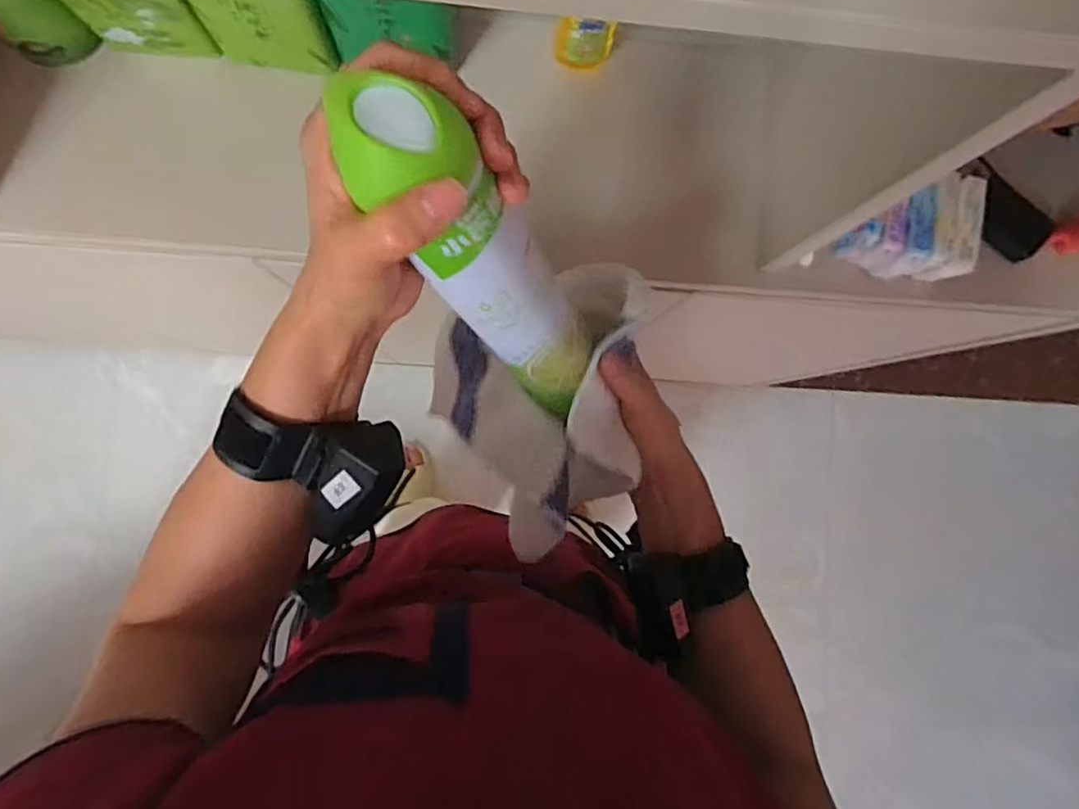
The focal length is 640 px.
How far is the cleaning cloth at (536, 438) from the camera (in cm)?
42.5
